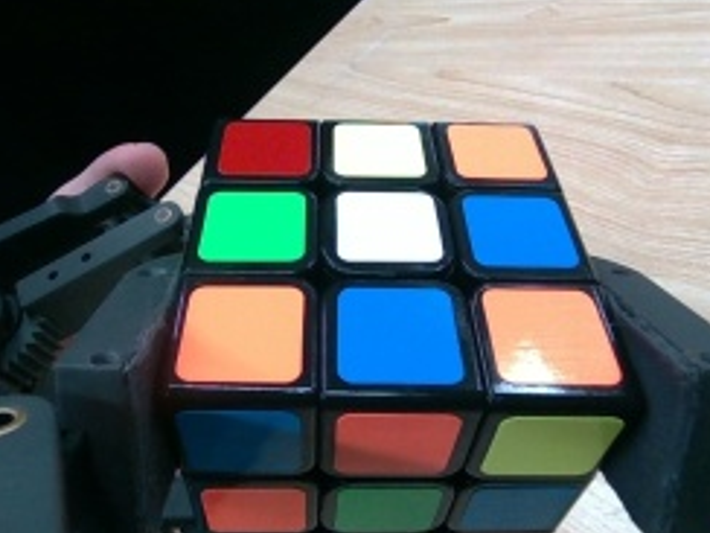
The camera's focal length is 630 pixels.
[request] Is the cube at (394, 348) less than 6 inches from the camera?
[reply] Yep.
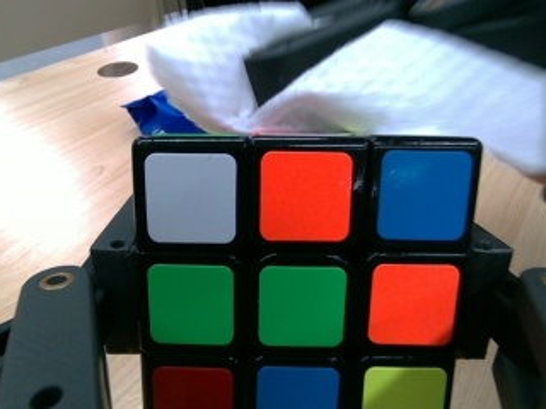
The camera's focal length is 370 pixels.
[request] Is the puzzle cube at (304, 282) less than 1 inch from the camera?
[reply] Nope.
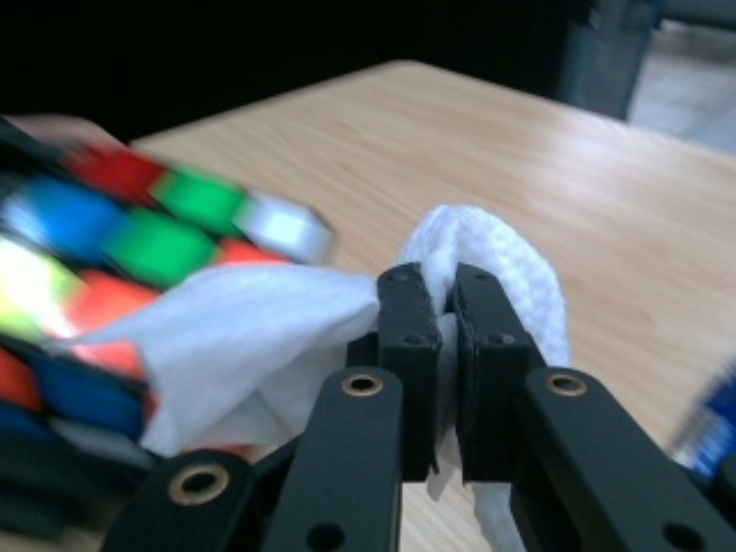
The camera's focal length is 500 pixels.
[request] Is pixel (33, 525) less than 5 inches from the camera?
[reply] Yep.
